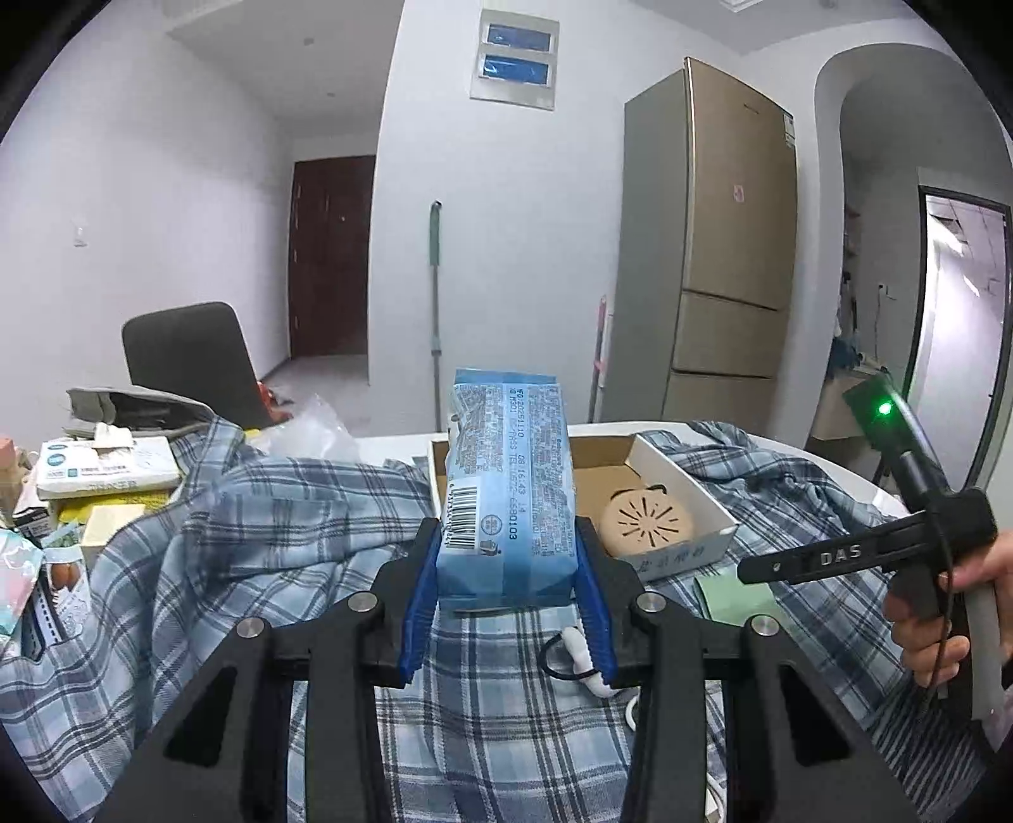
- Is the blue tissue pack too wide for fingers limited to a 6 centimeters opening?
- no
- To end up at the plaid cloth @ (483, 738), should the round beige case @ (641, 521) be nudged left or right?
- left
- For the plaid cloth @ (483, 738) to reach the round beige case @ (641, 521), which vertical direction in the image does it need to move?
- up
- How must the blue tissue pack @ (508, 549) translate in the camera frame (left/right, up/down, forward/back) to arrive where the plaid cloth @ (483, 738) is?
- left by 1.2 centimeters; down by 12.6 centimeters; forward by 4.8 centimeters
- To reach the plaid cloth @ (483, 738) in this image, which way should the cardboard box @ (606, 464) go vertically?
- down
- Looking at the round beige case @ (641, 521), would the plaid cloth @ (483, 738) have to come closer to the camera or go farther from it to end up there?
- farther
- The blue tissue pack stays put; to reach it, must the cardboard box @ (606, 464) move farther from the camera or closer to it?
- closer
